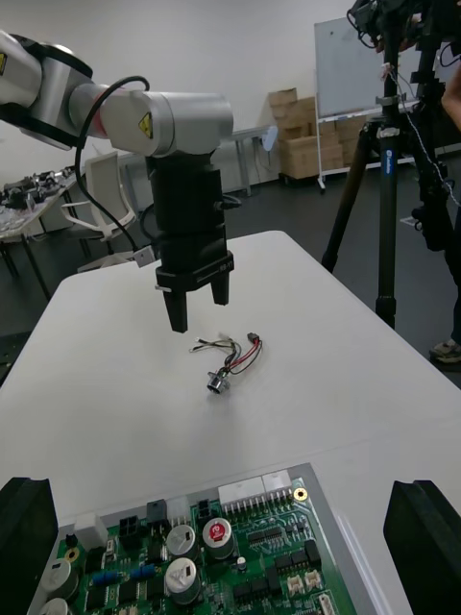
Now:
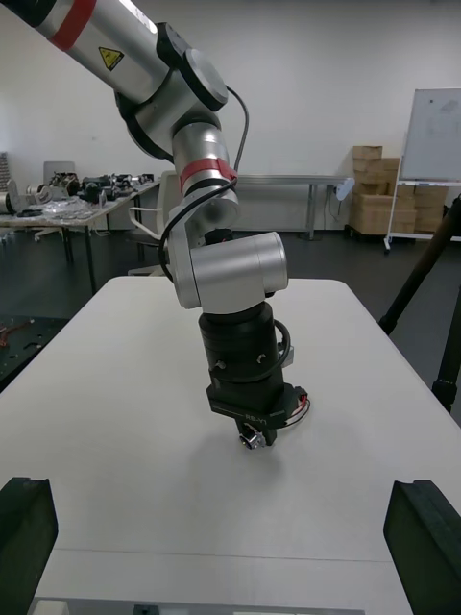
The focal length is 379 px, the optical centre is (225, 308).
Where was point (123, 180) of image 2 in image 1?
[46, 178]
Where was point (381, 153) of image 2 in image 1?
[296, 95]
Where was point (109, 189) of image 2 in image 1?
[35, 191]
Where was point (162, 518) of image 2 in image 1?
[161, 464]
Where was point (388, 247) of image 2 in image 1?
[323, 186]
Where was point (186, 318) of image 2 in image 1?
[143, 299]
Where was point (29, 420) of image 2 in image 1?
[22, 423]
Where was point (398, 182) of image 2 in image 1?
[318, 120]
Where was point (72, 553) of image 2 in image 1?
[93, 509]
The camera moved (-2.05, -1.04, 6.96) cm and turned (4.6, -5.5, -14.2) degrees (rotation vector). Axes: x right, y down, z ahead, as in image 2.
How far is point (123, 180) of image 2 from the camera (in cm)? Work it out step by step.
Match in image 1: (46, 178)
Lens distortion: small
With the camera's turn undone = (46, 178) rotated by (-4.6, 5.5, 14.2) degrees = (123, 182)
Parallax in y = 182 − 180 = 2 px, too small to triangulate
Depth by eye ≈ 386.9 cm
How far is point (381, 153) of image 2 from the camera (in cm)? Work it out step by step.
Match in image 1: (296, 95)
Lens distortion: small
With the camera's turn undone = (296, 95) rotated by (-4.6, 5.5, 14.2) degrees = (377, 155)
Parallax in x = 377 − 381 = -4 px, too small to triangulate
Depth by eye ≈ 479.1 cm
